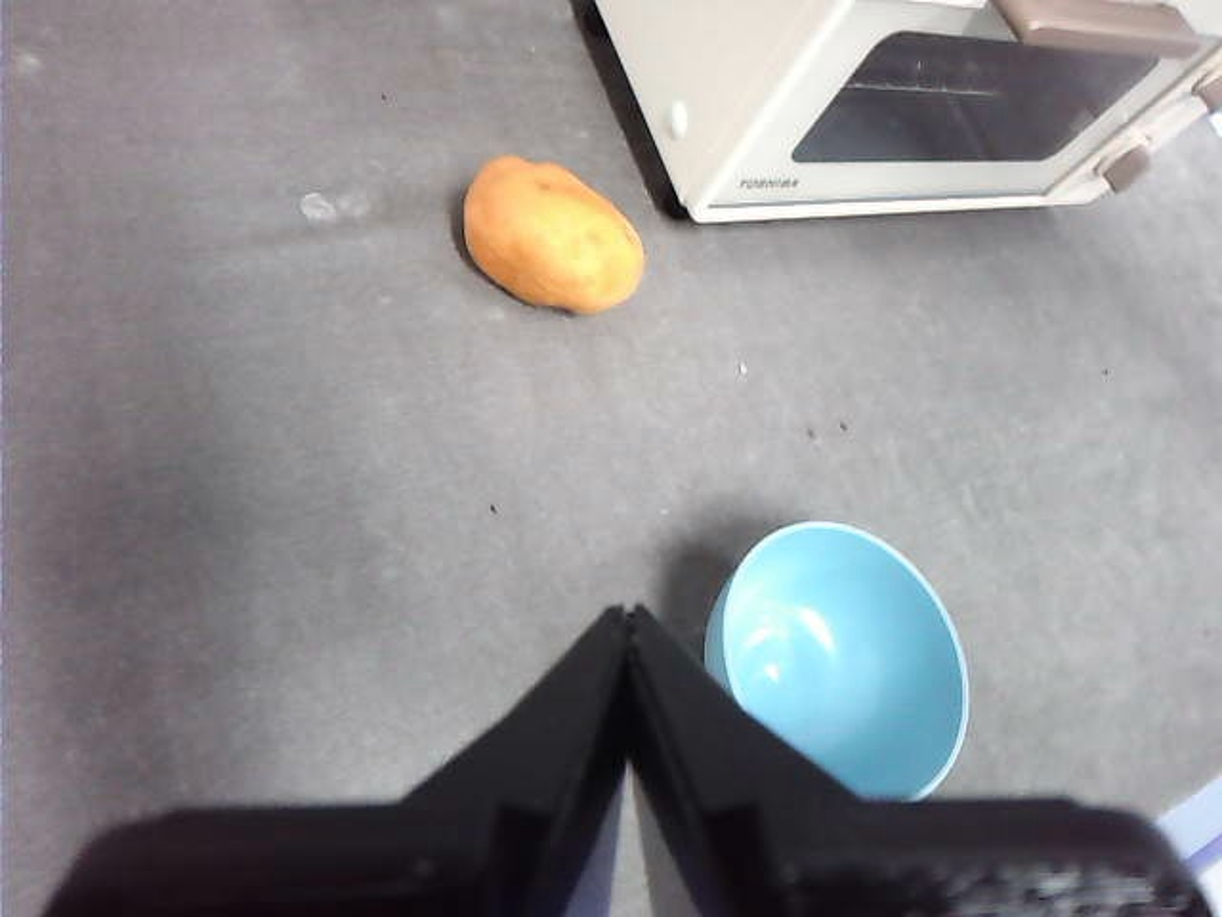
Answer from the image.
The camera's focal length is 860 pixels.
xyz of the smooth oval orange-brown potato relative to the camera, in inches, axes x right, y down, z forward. [-1.6, -4.3, 16.1]
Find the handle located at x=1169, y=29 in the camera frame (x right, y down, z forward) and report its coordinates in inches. [10.4, -8.3, 16.6]
